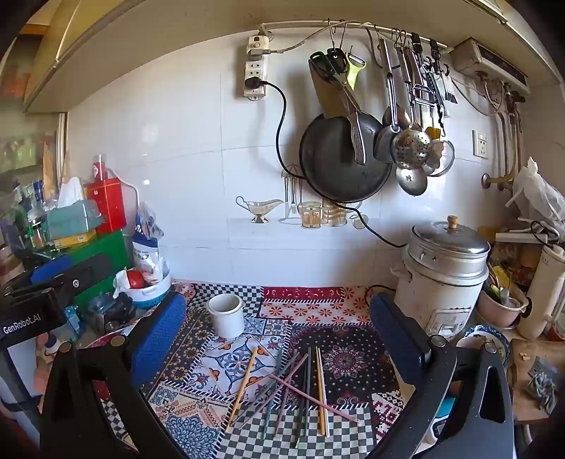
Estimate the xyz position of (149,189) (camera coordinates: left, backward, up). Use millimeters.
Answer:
(429, -637, 148)

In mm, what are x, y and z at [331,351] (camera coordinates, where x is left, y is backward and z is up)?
(-133, -457, -285)

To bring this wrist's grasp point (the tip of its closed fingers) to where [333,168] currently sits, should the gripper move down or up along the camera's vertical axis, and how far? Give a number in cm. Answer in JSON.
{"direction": "up", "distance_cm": 18.7}

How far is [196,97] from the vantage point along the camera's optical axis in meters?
0.525

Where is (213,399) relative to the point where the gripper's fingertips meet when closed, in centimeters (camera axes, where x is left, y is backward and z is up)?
(12.7, -20.5, -29.9)

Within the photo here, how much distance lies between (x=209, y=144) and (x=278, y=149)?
7.97 inches

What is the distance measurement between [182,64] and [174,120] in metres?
0.200

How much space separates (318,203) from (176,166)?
0.443 m

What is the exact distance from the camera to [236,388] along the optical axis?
36.5cm

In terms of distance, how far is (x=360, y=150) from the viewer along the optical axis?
422mm

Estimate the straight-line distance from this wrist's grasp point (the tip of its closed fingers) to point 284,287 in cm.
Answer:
56.1

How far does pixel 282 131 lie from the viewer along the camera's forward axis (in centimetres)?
53.4

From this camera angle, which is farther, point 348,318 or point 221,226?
point 221,226

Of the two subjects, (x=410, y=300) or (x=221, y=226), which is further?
(x=221, y=226)

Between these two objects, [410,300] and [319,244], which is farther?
[319,244]

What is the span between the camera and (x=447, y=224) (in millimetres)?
435

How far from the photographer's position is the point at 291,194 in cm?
58.6

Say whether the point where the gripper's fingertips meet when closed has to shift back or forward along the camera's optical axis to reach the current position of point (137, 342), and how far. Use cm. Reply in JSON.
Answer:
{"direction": "back", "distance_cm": 5.9}

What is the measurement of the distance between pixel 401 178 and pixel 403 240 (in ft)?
0.680

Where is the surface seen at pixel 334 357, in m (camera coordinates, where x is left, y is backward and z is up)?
(-0.138, -0.440, -0.292)

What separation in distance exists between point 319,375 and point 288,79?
72.9cm

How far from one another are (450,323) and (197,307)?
0.720 metres

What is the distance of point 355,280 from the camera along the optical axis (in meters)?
0.639

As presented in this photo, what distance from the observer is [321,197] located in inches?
22.71

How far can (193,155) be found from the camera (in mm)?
584
